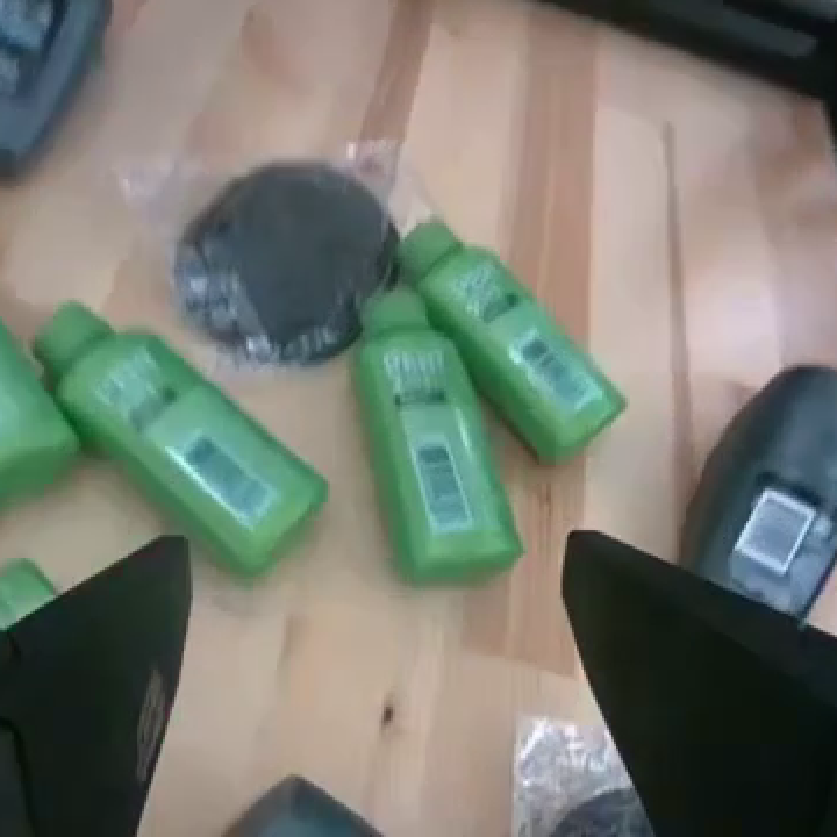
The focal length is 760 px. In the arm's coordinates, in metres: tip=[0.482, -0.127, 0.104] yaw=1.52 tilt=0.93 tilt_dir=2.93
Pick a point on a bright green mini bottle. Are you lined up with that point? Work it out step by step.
Bright green mini bottle: pixel (542, 384)
Spot straight below the gripper: (268, 719)
Error right in the image ≈ 0.084 m
Error up in the image ≈ 0.104 m
Image right, in the arm's axes = (cos(yaw), sin(yaw)) = (cos(1.52), sin(1.52)) = (0.051, 0.999)
Image up, in the arm's axes = (-sin(yaw), cos(yaw)) = (-0.999, 0.051)
Move = error right × image right + error up × image up = 0.084 × (0.051, 0.999) + 0.104 × (-0.999, 0.051) = (-0.100, 0.089) m
Target = tip + move = (0.482, -0.127) + (-0.100, 0.089) = (0.382, -0.038) m
Length of the move = √((-0.100)² + 0.089²) = 0.134 m
Lined up (within 0.02 m)? 0.134 ≥ 0.02, so no
